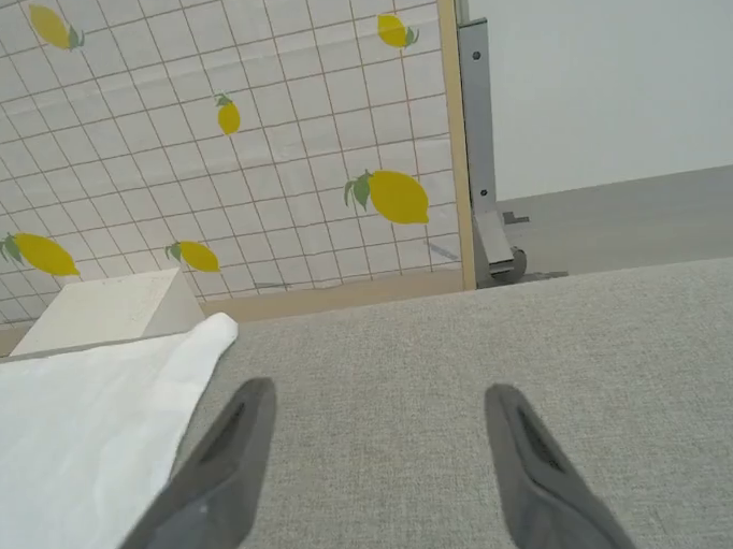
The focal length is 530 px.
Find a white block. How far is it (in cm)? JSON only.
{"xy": [113, 306], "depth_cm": 82.3}
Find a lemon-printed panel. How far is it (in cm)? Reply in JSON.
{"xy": [102, 124], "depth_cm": 72.2}
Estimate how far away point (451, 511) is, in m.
0.198
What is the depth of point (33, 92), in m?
0.698
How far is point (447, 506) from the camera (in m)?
0.200
